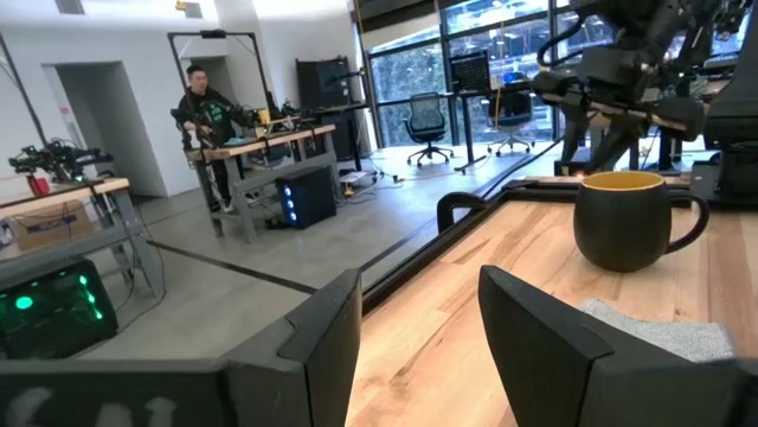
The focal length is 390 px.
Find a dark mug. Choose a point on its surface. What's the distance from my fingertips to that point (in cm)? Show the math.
Where the fingertips would meet: at (418, 284), depth: about 11.0 cm
Dark mug: at (622, 211), depth: about 42.7 cm
Ahead = object depth - fingertip depth = 42.7 - 11.0 = 31.7 cm
Right of the fingertips: about 25.9 cm
Down from the fingertips: about -2.5 cm
Straight-line distance = sqrt(ahead^2 + right^2 + down^2) = sqrt(31.7^2 + 25.9^2 + (-2.5)^2) = 41.0 cm
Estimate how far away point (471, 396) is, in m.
0.322
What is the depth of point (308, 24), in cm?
458.3
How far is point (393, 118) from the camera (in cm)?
514.9
